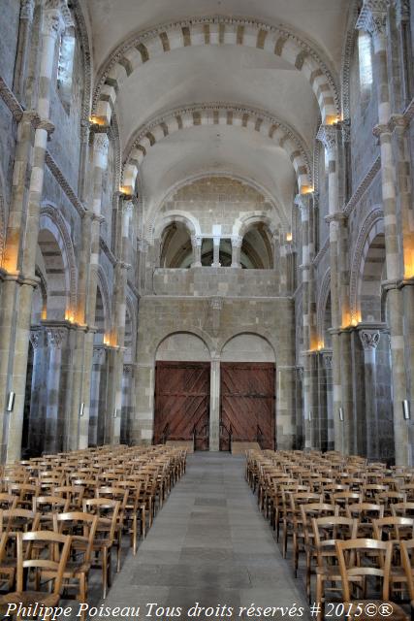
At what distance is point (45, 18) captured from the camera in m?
13.3

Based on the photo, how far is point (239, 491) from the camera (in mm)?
13141

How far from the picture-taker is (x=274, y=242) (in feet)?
95.7

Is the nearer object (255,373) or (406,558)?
(406,558)

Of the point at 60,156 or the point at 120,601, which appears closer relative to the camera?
the point at 120,601

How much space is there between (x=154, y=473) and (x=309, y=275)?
1508 centimetres

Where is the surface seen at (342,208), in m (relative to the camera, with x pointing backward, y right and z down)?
(-17.83, 4.35, -3.28)

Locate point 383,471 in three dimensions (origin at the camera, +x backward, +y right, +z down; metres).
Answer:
(-10.22, 3.24, 2.95)

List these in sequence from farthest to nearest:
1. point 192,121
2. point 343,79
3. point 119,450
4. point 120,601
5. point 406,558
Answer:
point 192,121
point 343,79
point 119,450
point 120,601
point 406,558

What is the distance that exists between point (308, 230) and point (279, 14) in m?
8.20

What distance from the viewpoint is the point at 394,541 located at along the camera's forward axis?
14.2 feet

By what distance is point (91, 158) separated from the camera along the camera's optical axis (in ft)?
60.7

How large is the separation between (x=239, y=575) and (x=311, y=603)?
100 centimetres

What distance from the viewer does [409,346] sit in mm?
11594

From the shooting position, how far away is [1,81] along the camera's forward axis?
11.0 metres

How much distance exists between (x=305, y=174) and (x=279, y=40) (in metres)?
5.99

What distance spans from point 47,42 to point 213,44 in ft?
28.2

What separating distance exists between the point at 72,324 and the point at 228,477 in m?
6.44

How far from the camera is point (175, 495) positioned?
12156 millimetres

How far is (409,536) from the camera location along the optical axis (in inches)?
248

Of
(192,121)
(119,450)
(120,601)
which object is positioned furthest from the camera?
(192,121)

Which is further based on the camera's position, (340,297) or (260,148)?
(260,148)

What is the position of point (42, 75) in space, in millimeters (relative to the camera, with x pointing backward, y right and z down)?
(-13039, -3865, -5513)
